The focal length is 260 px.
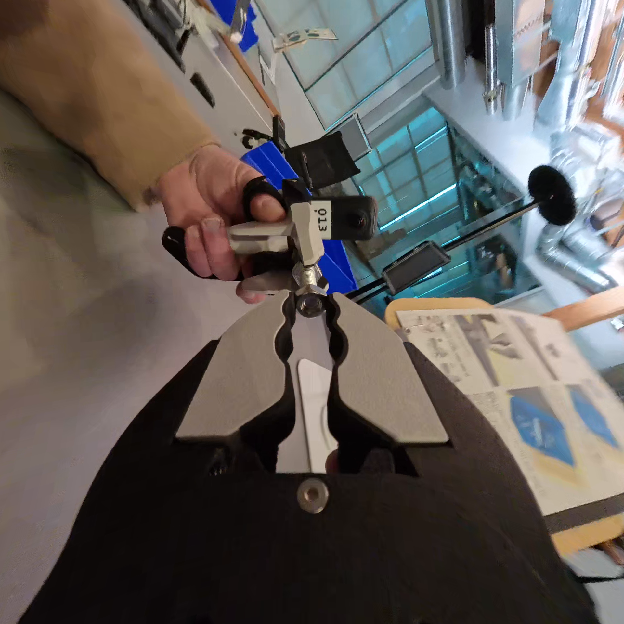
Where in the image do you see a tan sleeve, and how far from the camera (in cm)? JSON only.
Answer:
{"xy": [111, 101], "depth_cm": 20.3}

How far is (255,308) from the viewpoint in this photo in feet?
0.37

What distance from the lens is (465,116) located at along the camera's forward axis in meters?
3.71

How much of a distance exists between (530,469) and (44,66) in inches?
23.81

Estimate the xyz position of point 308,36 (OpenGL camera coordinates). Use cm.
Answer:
(-2.4, 189.7, -180.3)

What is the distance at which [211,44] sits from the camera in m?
1.16

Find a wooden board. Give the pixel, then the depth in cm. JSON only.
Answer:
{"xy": [585, 534], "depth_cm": 29.1}

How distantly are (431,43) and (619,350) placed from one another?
5.02 m

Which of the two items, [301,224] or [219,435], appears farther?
[301,224]

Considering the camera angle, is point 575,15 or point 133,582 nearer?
point 133,582

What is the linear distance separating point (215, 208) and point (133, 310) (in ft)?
0.38

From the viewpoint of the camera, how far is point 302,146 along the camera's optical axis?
4.805 feet

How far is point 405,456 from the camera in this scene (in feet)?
0.20

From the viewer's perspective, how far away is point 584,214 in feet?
9.30

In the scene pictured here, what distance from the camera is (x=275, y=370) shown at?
8.3 centimetres

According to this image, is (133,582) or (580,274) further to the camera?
(580,274)

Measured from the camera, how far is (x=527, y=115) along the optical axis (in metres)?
3.17

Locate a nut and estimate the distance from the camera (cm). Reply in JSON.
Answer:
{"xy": [308, 305], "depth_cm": 14.1}

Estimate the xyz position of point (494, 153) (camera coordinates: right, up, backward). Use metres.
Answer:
(2.254, 1.961, -3.240)

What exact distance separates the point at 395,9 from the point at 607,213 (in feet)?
13.11
